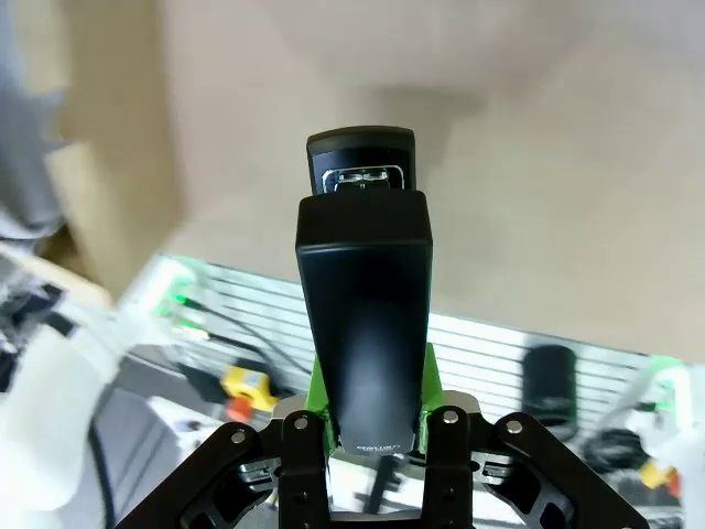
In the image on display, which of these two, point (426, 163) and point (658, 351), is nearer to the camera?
point (426, 163)

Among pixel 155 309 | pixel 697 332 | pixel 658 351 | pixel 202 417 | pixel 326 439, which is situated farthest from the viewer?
pixel 202 417

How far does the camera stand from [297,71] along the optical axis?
164 mm

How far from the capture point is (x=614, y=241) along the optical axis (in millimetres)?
174

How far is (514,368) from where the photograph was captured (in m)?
0.489

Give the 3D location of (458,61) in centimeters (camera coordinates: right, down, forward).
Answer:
(4.3, -8.5, 14.2)

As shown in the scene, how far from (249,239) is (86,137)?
13.2 cm

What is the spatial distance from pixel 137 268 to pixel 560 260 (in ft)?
0.766

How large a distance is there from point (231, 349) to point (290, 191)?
0.522m

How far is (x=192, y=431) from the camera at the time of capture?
30.21 inches

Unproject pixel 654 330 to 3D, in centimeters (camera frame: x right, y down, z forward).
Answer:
(19.2, 3.6, 20.1)

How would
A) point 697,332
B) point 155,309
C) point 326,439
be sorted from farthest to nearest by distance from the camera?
point 155,309 > point 697,332 > point 326,439

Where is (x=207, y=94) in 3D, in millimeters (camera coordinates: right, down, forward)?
(-75, -92, 184)

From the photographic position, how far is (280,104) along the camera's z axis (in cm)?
17.9

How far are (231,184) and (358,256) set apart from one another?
0.540 feet

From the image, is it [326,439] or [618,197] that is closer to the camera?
[326,439]

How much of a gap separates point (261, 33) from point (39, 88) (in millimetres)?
99

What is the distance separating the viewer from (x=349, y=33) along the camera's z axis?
14.6 cm

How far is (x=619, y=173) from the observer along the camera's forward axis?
0.150 meters

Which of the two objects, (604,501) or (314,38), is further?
(314,38)

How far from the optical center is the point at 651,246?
16.7 centimetres

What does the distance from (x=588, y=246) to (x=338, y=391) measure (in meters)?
0.152

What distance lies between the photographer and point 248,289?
0.541 m
